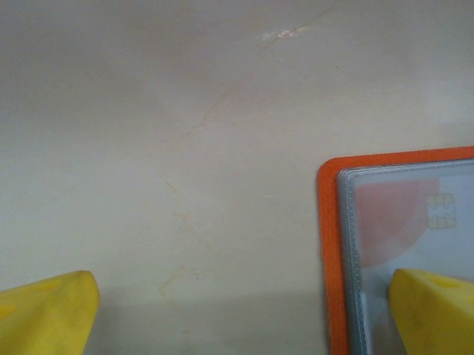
1. How far do I shift left or right to line up with the red circle seen at (x=404, y=214), in m?
right 0.056 meters
2. tcp to the red circle seen at (x=404, y=214) along the approach axis, how far
Answer in m.
0.016 meters
3. wrist view, fingers at the red circle seen at (x=404, y=214), up or down?
up
